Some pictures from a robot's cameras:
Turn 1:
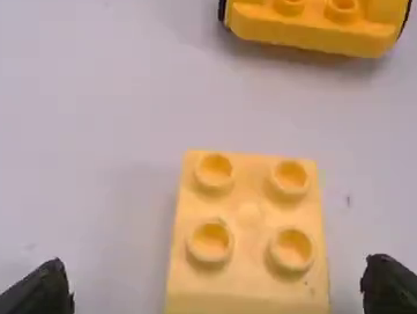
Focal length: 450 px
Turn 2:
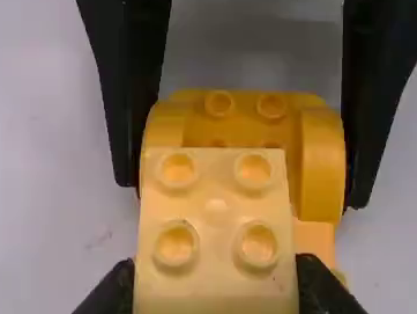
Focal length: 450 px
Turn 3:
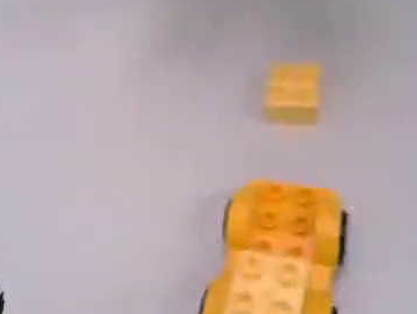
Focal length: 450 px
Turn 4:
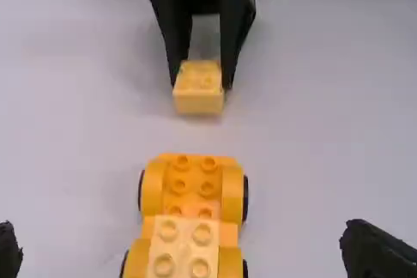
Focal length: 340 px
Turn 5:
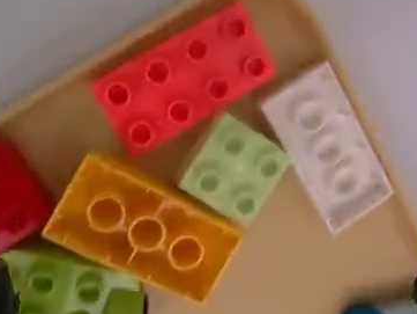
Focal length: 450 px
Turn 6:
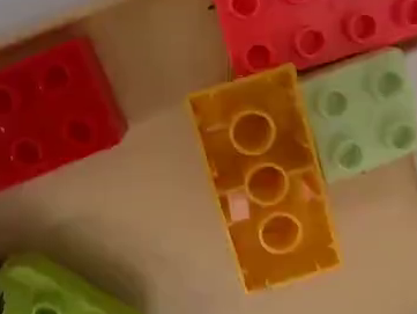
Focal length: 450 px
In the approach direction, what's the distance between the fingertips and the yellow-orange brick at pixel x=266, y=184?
About 1.6 in.
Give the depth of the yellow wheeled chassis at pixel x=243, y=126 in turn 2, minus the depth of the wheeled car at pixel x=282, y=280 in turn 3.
-2.6 in.
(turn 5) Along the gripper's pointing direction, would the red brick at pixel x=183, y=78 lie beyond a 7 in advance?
No.
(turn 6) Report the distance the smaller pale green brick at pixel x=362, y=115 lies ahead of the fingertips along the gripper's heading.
About 2.0 in.
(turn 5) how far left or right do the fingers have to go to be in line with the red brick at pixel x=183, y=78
0.5 in to the left.
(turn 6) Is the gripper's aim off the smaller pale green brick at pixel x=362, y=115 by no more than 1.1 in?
No.
